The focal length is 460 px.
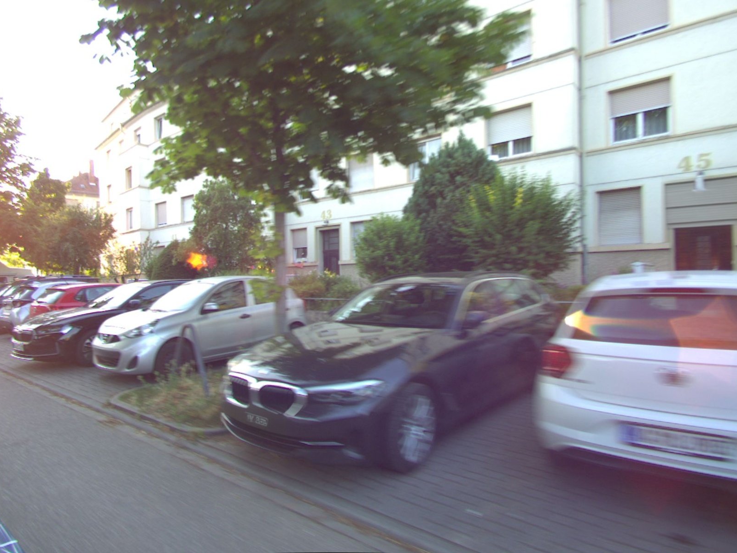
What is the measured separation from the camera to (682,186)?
13748 mm

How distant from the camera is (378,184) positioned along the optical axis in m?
20.0

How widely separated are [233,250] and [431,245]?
1020 centimetres

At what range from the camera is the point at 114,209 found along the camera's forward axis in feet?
123

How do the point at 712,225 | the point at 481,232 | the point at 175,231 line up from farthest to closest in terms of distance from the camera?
1. the point at 175,231
2. the point at 712,225
3. the point at 481,232

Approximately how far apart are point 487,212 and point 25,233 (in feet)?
51.7

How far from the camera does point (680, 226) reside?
1400 cm

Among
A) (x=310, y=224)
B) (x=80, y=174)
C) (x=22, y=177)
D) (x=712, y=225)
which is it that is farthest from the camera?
(x=80, y=174)

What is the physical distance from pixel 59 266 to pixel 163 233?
6.63m

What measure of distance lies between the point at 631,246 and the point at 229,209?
1465cm

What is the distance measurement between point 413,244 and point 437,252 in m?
0.97

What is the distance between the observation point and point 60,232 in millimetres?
27910

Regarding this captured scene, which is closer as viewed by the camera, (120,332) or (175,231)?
(120,332)

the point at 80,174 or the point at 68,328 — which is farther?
the point at 80,174

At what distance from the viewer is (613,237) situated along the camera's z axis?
48.7 ft

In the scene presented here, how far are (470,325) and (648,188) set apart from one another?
12627 millimetres

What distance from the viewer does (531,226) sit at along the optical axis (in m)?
10.2

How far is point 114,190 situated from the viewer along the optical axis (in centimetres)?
3745

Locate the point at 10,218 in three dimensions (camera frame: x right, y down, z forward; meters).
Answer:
(-12.95, -2.03, 15.72)

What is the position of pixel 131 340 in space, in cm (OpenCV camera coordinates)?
(-332, 86, 620)

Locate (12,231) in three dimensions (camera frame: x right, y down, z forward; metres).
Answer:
(-12.64, -1.55, 15.43)

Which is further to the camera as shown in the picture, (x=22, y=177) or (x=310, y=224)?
(x=310, y=224)

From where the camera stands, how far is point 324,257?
22.4 meters
